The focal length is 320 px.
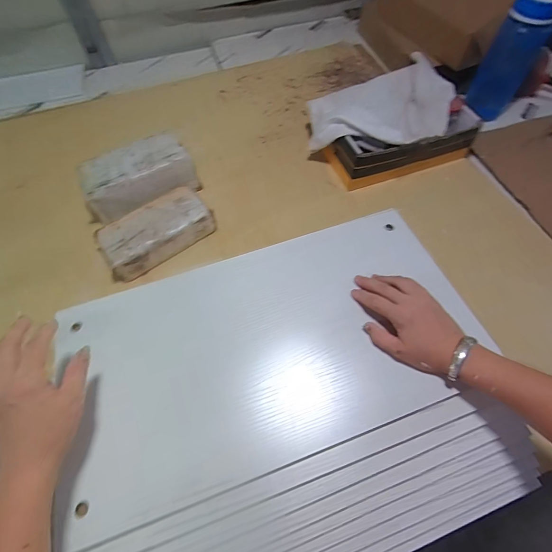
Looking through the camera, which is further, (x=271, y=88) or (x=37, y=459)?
(x=271, y=88)

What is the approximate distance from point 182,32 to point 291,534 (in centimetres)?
141.2

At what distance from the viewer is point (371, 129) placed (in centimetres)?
67.9

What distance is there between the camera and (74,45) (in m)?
0.980

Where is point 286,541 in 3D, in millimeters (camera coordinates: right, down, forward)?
(16, 398, 481)

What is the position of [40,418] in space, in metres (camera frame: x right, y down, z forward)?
(-0.219, 0.132, 0.299)

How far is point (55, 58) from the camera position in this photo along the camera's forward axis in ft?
3.247

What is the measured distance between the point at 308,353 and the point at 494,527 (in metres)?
1.113

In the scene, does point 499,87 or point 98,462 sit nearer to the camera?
point 98,462

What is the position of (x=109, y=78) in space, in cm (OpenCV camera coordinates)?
(-52.7, -62.7, 101.6)

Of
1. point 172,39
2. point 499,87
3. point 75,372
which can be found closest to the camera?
point 75,372

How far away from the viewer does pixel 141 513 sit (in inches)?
16.83

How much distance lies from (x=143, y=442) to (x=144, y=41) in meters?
1.209

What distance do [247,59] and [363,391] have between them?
110.3 centimetres

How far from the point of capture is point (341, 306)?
0.564 m

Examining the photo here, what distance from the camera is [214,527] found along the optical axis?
468 millimetres

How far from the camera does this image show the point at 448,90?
0.711 m

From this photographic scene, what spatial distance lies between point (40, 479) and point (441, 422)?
18.01 inches

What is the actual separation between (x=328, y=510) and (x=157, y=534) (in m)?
0.247

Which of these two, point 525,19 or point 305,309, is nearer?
point 305,309

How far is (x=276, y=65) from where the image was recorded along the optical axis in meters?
1.010

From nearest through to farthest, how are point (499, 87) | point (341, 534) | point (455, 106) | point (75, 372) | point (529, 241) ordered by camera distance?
1. point (75, 372)
2. point (341, 534)
3. point (529, 241)
4. point (455, 106)
5. point (499, 87)

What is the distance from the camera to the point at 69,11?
924 millimetres
